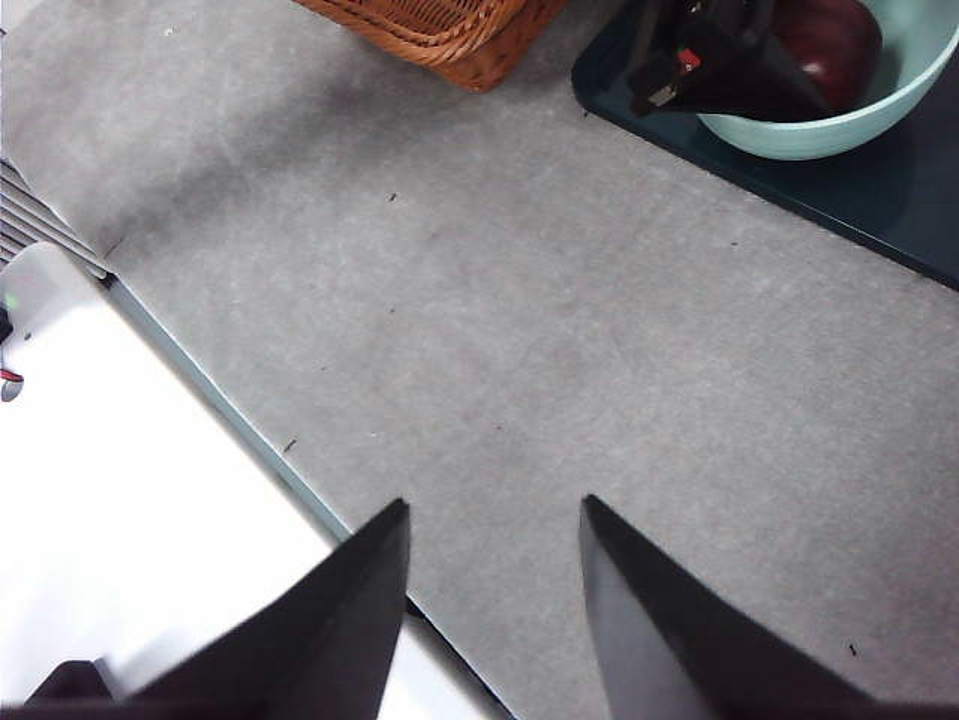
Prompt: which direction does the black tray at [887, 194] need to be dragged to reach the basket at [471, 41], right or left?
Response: left

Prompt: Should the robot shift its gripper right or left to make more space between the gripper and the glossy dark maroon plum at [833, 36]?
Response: left

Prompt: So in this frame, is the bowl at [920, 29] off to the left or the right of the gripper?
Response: right

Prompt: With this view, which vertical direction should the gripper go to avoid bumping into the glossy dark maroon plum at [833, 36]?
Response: down

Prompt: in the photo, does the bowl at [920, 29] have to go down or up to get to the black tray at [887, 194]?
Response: down

